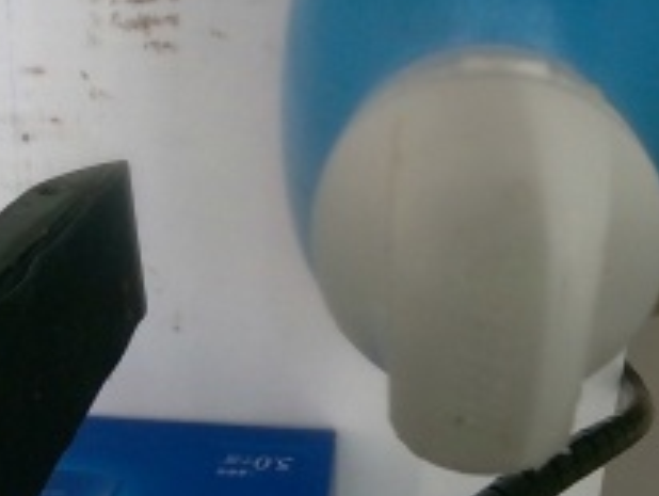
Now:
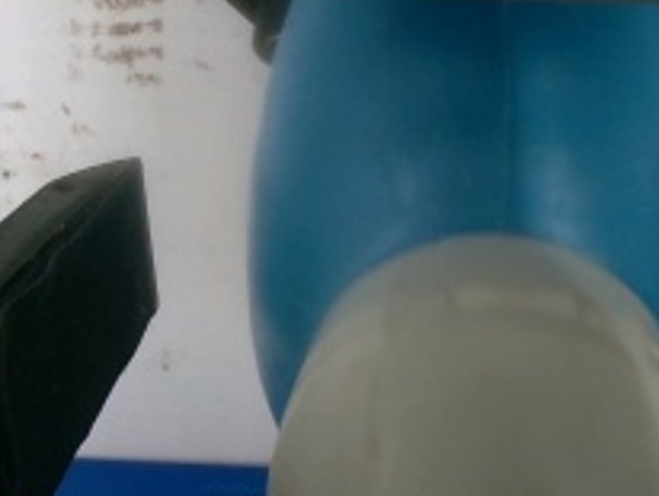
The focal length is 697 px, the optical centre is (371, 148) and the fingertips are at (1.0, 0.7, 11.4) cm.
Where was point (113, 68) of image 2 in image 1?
[130, 36]
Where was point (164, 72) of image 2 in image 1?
[180, 39]
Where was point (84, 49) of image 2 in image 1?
[103, 17]
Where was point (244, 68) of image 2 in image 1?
[256, 36]
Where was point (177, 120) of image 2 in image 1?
[192, 85]
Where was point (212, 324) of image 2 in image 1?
[223, 289]
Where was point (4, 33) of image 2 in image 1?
[26, 1]
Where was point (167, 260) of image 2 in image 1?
[180, 226]
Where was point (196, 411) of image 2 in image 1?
[206, 372]
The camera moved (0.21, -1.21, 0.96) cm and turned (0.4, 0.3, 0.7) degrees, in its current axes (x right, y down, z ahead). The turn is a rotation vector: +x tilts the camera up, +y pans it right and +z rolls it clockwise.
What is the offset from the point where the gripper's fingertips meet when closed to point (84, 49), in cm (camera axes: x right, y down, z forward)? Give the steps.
Match in image 1: (103, 17)
Lens distortion: small
With the camera's turn undone = (103, 17) rotated by (-0.4, -0.3, -0.7) degrees = (98, 25)
Disparity in y = 25 - 49 = -24 px
Pixels from centre = 25 - 148 = -123 px
Depth = (focal length · move down - pixels from centre · move ahead) / disparity = (697 · (-1.21) - (-123) · 0.96) / (-24) = (-843.37 - (-118.08)) / (-24) = -725.29 / (-24) = 30.2 cm
Right of the camera = (x - centre x) · depth / focal length = (84 - 371) · 30.2 / 697 = -12.4 cm
Down from the camera = (y - centre y) · depth / focal length = (49 - 148) · 30.2 / 697 = -4.3 cm
Offset = (right, down, depth) - fingertips = (-12.4, -4.3, 30.2) - (1.0, 0.7, 11.4) = (-13.4, -5.0, 18.8) cm
Would closing now pinch that exact spot? no
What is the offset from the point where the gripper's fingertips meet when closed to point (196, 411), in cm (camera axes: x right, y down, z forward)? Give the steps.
Match in image 1: (206, 372)
Lens distortion: small
With the camera's turn undone = (206, 372) rotated by (-0.4, -0.3, -0.7) degrees = (205, 380)
Disparity in y = 380 - 411 = -31 px
Pixels from centre = 380 - 148 = 232 px
Depth = (focal length · move down - pixels from centre · move ahead) / disparity = (697 · (-1.21) - 232 · 0.96) / (-31) = (-843.37 - 222.72) / (-31) = -1066.09 / (-31) = 34.4 cm
Right of the camera = (x - centre x) · depth / focal length = (196 - 371) · 34.4 / 697 = -8.6 cm
Down from the camera = (y - centre y) · depth / focal length = (411 - 148) · 34.4 / 697 = 13.0 cm
Offset = (right, down, depth) - fingertips = (-8.6, 13.0, 34.4) - (1.0, 0.7, 11.4) = (-9.6, 12.3, 23.0) cm
Would closing now pinch that exact spot? no
